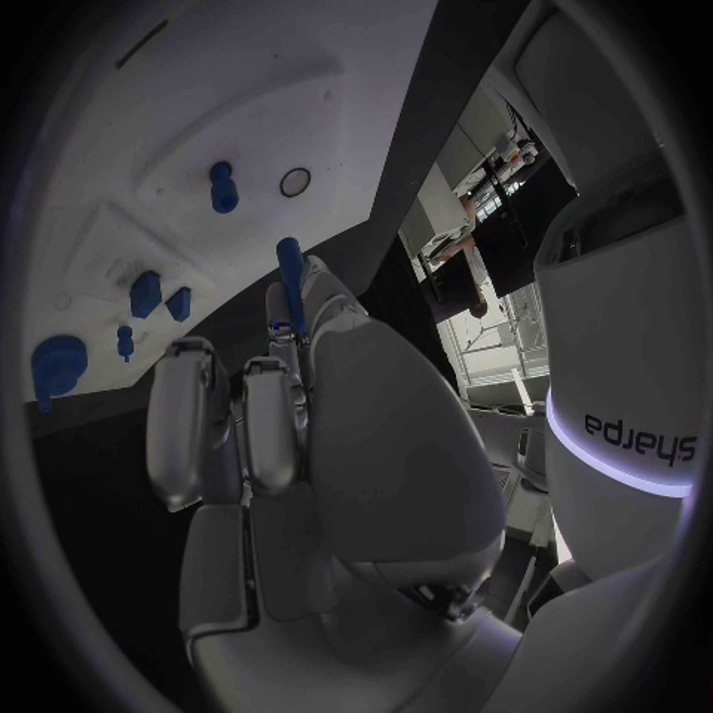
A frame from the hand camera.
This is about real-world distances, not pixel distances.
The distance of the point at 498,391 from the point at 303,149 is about 175.6 inches.
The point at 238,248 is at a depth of 5.5 inches.
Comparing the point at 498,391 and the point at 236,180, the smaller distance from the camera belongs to the point at 236,180.
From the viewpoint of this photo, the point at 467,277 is 51.8 inches away.
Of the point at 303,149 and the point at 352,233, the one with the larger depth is the point at 352,233.
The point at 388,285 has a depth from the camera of 53.1 inches.
